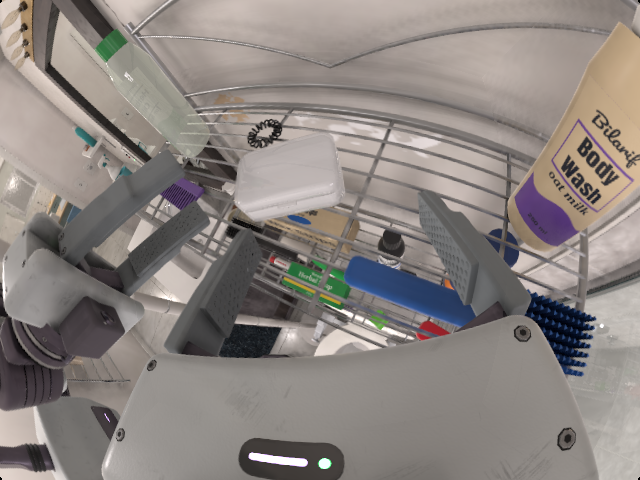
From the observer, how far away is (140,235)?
1.048 metres

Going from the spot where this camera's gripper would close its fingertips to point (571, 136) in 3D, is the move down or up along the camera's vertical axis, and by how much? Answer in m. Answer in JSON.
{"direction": "up", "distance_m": 0.045}

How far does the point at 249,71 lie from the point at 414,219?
411 mm

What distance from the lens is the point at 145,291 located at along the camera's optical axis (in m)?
2.069

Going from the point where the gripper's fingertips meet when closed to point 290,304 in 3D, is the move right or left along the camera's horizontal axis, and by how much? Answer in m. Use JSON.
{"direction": "left", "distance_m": 0.032}

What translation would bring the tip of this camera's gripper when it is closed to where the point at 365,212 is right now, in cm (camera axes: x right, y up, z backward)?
(8.4, 4.8, -33.8)

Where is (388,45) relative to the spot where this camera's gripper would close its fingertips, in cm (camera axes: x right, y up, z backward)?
(4.8, 15.3, -0.2)

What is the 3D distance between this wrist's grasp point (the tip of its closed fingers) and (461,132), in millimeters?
175

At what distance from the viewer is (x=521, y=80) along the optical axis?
0.126 metres

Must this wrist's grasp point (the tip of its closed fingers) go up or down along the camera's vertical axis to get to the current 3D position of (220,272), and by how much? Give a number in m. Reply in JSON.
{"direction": "down", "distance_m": 0.025}

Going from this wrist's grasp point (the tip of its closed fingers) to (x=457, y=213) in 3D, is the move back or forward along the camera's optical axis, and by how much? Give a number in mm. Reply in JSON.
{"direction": "back", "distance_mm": 47}

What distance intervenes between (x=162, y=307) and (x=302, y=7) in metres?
0.515

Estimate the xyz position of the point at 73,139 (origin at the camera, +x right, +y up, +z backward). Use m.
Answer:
(-1.863, 0.760, -1.000)

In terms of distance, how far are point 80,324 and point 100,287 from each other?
29 millimetres

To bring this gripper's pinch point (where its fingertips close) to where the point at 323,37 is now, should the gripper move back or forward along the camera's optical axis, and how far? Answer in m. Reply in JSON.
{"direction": "forward", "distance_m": 0.041}

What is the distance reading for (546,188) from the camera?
99 millimetres

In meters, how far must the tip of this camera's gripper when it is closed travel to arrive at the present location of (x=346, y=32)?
0.197

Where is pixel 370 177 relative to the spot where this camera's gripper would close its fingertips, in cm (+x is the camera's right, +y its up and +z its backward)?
(3.6, 4.7, -6.1)

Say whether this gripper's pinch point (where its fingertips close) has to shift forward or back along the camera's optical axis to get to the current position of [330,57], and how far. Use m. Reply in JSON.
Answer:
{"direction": "forward", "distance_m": 0.065}

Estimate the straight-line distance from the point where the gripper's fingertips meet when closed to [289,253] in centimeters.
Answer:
34.5
